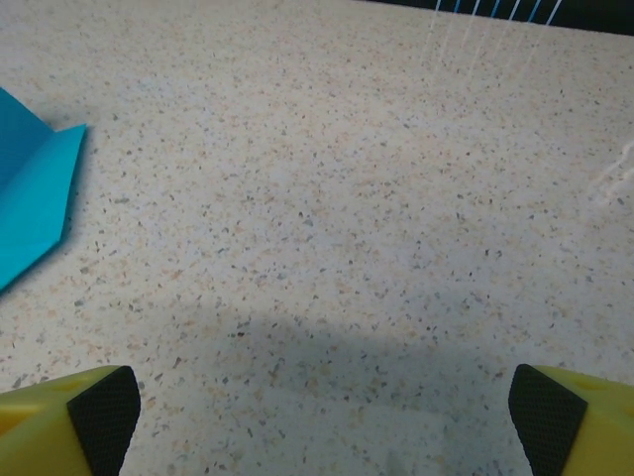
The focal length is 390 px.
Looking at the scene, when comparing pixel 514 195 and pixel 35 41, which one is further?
pixel 35 41

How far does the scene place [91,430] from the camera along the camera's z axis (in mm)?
76

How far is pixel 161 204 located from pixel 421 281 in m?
0.14

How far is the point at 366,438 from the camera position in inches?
5.78

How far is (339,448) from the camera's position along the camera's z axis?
145mm

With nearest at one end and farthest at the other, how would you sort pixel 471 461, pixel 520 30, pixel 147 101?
pixel 471 461
pixel 147 101
pixel 520 30

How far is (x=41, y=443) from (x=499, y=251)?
0.20 metres

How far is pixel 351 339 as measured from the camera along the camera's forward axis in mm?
170

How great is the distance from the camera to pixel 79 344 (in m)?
0.16

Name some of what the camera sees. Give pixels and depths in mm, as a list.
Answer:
- plane [32, 198]: 197 mm

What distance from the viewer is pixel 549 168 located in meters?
0.25

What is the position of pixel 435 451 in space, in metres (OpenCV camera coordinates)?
(0.044, 0.079, 0.146)

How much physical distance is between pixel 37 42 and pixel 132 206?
19.9 cm

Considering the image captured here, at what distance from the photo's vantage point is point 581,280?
7.73 inches

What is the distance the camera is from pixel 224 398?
152 mm

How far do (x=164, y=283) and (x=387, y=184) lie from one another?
0.13 meters

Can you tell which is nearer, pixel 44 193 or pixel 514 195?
pixel 44 193

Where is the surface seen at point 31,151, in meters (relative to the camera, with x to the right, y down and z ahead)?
(-0.164, -0.052, 0.219)
